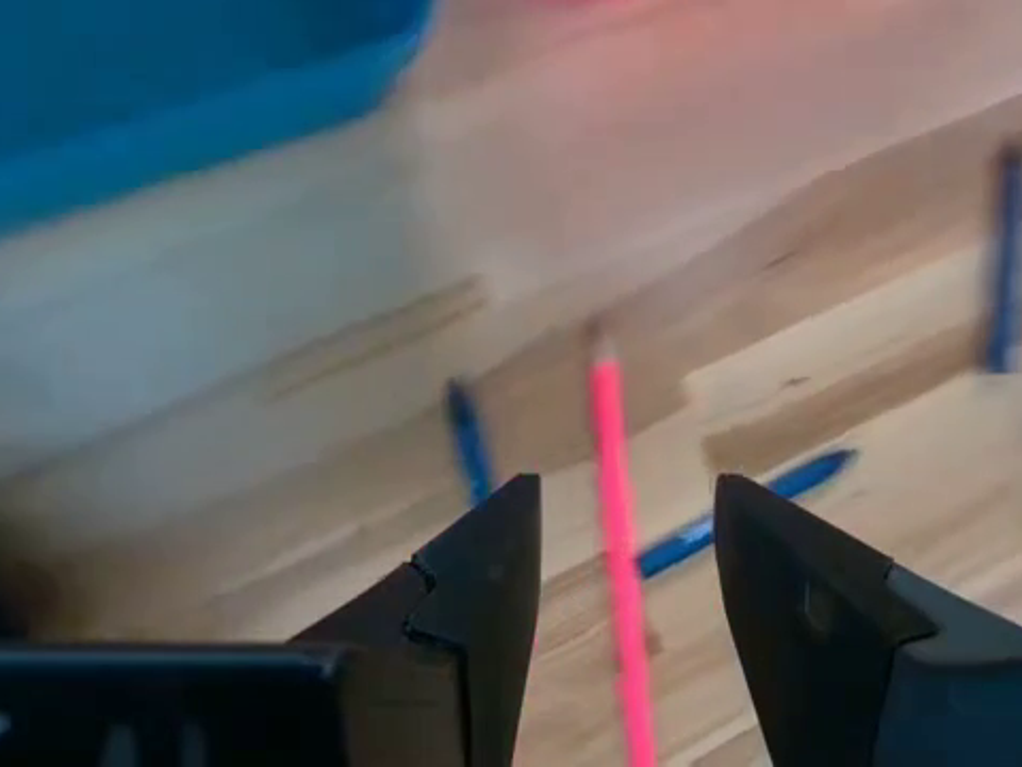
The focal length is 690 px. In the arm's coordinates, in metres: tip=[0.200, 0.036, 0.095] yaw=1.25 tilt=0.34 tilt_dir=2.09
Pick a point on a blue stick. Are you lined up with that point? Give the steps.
Blue stick: at (688, 542)
Going straight down, the gripper lands at: (529, 417)
Gap right in the picture ≈ 0.055 m
Gap up in the picture ≈ -0.045 m
Picture right, in the arm's axes = (cos(yaw), sin(yaw)) = (cos(1.25), sin(1.25)) = (0.315, 0.949)
Picture up, in the arm's axes = (-sin(yaw), cos(yaw)) = (-0.949, 0.315)
Move = gap right × picture right + gap up × picture up = 0.055 × (0.315, 0.949) + (-0.045) × (-0.949, 0.315) = (0.060, 0.038) m
New position = tip + move = (0.200, 0.036) + (0.060, 0.038) = (0.260, 0.074) m
Length of the move = √(0.060² + 0.038²) = 0.071 m
Lined up (within 0.02 m)? 0.071 ≥ 0.02, so no
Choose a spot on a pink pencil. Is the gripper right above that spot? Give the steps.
Pink pencil: at (607, 408)
Going straight down, the gripper lands at: (529, 417)
Gap right in the picture ≈ 0.026 m
Gap up in the picture ≈ 0.002 m
Picture right, in the arm's axes = (cos(yaw), sin(yaw)) = (cos(1.25), sin(1.25)) = (0.315, 0.949)
Picture up, in the arm's axes = (-sin(yaw), cos(yaw)) = (-0.949, 0.315)
Move = gap right × picture right + gap up × picture up = 0.026 × (0.315, 0.949) + 0.002 × (-0.949, 0.315) = (0.006, 0.025) m
New position = tip + move = (0.200, 0.036) + (0.006, 0.025) = (0.206, 0.061) m
Length of the move = √(0.006² + 0.025²) = 0.026 m
Lined up (within 0.02 m)? 0.026 ≥ 0.02, so no
